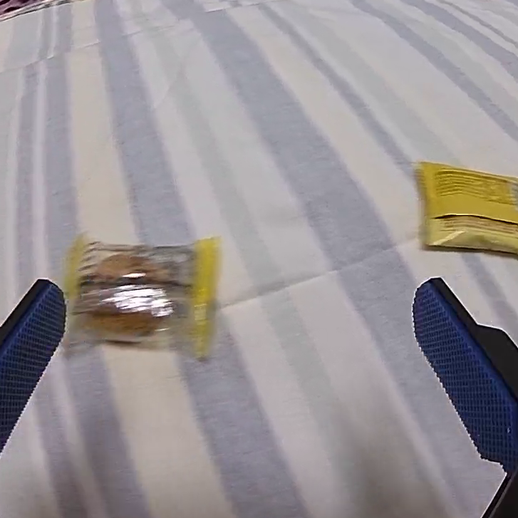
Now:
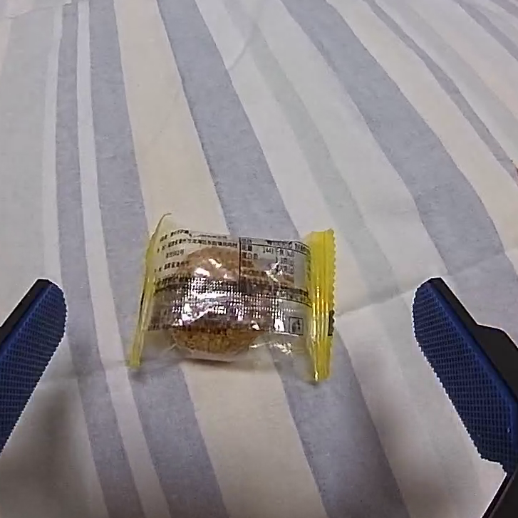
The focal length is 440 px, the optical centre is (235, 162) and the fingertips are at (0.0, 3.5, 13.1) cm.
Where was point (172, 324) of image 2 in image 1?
[85, 310]
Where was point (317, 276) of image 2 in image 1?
[202, 274]
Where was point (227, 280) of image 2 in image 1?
[128, 277]
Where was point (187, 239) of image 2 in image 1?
[98, 247]
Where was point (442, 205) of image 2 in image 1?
[331, 209]
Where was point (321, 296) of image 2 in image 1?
[205, 290]
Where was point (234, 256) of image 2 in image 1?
[134, 259]
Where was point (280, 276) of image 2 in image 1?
[169, 274]
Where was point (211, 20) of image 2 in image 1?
[147, 67]
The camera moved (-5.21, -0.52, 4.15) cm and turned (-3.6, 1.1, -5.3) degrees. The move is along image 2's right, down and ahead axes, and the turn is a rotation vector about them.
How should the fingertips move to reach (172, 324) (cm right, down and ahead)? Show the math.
In image 1: (85, 310)
Lens distortion: too large to triangulate
Estimated depth ≈ 12.9 cm
Right of the camera ≈ -1.9 cm
Down from the camera ≈ 5.0 cm
Offset = (right, down, depth) - fingertips = (-1.9, 5.0, 12.9) - (0.0, 3.5, 13.1) = (-1.9, 1.5, -0.2) cm
Between the fingers? maybe
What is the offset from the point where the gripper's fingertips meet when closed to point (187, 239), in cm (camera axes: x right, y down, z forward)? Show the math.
In image 1: (98, 247)
Lens distortion: too large to triangulate
Estimated depth ≈ 14.6 cm
Right of the camera = (x - centre x) * depth / focal length = (187 - 235) * 14.6 / 440 = -1.6 cm
Down from the camera = (y - centre y) * depth / focal length = (239 - 162) * 14.6 / 440 = 2.6 cm
Offset = (right, down, depth) - fingertips = (-1.6, 2.6, 14.6) - (0.0, 3.5, 13.1) = (-1.6, -0.9, 1.5) cm
Between the fingers? no
